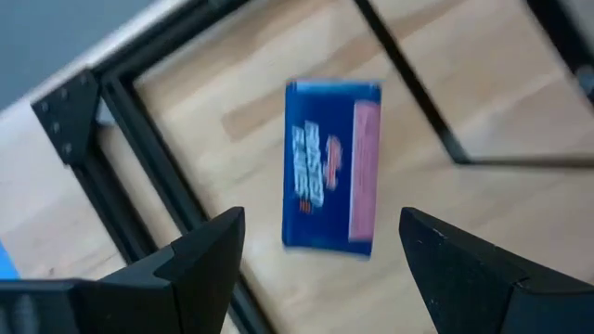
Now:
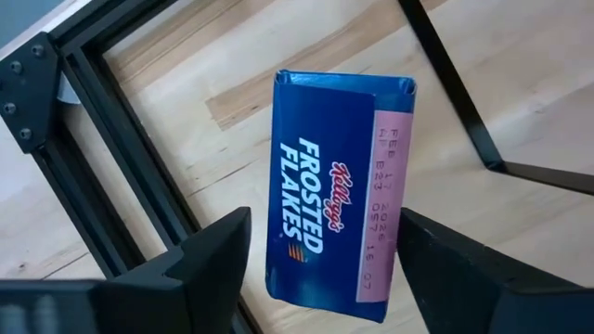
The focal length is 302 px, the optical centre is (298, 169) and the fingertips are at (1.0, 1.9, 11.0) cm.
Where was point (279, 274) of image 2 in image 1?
[293, 225]
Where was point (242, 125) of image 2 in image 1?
[251, 137]
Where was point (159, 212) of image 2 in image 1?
[180, 212]
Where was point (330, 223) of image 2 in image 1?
[328, 182]
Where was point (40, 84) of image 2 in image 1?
[82, 108]
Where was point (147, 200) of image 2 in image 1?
[170, 203]
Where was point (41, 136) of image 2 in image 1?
[80, 152]
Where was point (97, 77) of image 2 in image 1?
[131, 101]
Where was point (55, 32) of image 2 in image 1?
[96, 65]
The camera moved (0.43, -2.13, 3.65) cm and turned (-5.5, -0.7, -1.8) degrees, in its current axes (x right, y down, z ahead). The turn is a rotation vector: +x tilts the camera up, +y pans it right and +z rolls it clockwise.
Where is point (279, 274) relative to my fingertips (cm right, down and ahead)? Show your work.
Match in image 1: (293, 225)
Lens distortion: small
Corrected for the turn = (293, 225) rotated by (5.5, 0.7, 1.8) degrees = (295, 195)
Shift in y = 195 - 274 = -79 px
Pixels from centre = 195 - 169 = 26 px
Depth = (focal length * move down - pixels from centre * move ahead) / shift = (302 * (-2.13) - 26 * 3.65) / (-79) = (-643.26 - 94.9) / (-79) = -738.16 / (-79) = 9.3 cm
Right of the camera = (x - centre x) * depth / focal length = (279 - 298) * 9.3 / 302 = -0.6 cm
Down from the camera = (y - centre y) * depth / focal length = (274 - 169) * 9.3 / 302 = 3.2 cm
From the fingertips = (right, down, depth) - fingertips = (-0.6, 3.2, 9.3) - (1.0, 1.9, 11.0) = (-1.6, 1.3, -1.7) cm
If I closed now, would that point be between the fingertips? yes
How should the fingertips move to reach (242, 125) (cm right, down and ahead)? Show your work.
Match in image 1: (251, 137)
Lens distortion: small
Corrected for the turn = (251, 137) rotated by (5.5, 0.7, 1.8) degrees = (256, 106)
Shift in y = 106 - 125 = -19 px
Pixels from centre = 106 - 169 = -63 px
Depth = (focal length * move down - pixels from centre * move ahead) / shift = (302 * (-2.13) - (-63) * 3.65) / (-19) = (-643.26 - (-229.95)) / (-19) = -413.31 / (-19) = 21.8 cm
Right of the camera = (x - centre x) * depth / focal length = (242 - 298) * 21.8 / 302 = -4.0 cm
Down from the camera = (y - centre y) * depth / focal length = (125 - 169) * 21.8 / 302 = -3.2 cm
From the fingertips = (right, down, depth) - fingertips = (-4.0, -3.2, 21.8) - (1.0, 1.9, 11.0) = (-5.0, -5.1, 10.8) cm
If I closed now, would that point be between the fingertips? no
